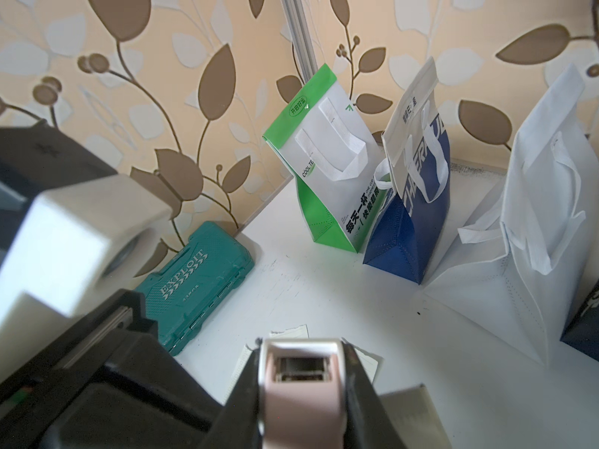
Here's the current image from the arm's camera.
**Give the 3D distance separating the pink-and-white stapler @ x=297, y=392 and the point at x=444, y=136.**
45.5 cm

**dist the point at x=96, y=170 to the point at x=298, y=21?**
68.9 cm

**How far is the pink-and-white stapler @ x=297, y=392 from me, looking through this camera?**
6.7 cm

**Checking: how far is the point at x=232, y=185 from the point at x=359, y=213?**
35.3 cm

